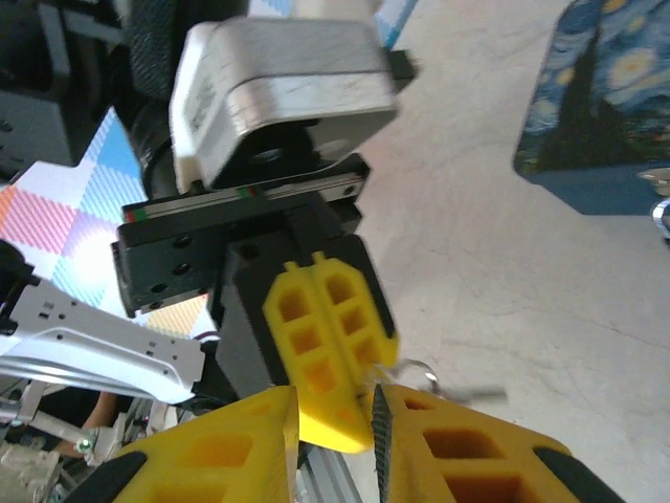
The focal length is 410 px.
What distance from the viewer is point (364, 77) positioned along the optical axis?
0.09 meters

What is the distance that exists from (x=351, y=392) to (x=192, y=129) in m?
0.09

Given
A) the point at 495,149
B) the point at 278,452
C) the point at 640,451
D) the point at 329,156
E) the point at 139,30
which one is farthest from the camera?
the point at 495,149

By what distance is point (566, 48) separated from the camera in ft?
0.87

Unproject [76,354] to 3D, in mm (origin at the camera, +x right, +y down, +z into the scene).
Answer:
(-240, 96, 386)

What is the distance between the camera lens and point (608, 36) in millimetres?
241

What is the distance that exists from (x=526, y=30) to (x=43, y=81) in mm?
433

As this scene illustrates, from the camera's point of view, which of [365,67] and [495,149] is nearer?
[365,67]

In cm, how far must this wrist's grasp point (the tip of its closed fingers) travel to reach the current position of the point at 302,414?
3.3

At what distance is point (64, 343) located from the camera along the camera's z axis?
371mm

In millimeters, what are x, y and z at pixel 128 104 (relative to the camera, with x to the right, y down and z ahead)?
(-91, -67, 184)

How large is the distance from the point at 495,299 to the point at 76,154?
30.4 centimetres

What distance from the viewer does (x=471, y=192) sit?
40.3cm

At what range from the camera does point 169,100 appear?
171mm

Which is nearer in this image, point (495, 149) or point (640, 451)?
point (640, 451)

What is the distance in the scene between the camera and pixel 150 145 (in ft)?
0.55

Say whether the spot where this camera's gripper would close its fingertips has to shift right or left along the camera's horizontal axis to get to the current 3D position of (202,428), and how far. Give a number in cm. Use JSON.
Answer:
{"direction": "left", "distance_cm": 2.4}

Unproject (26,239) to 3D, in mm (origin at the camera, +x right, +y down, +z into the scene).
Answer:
(-487, -22, 654)

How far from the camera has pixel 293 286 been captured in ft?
0.43

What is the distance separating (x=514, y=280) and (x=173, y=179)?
0.27 metres

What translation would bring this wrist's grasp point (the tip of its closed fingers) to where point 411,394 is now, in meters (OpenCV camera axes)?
(0.015, -0.006, -0.010)

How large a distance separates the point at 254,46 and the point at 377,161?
1.697ft

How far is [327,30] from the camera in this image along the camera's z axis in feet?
0.29

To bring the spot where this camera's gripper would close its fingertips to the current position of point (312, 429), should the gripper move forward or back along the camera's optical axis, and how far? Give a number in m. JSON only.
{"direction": "forward", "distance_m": 0.033}

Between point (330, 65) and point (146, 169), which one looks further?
point (146, 169)

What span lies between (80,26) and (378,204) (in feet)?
1.37

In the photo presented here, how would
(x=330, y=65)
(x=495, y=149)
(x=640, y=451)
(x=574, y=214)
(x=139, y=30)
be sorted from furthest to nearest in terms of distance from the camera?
(x=495, y=149) > (x=574, y=214) > (x=640, y=451) > (x=139, y=30) > (x=330, y=65)
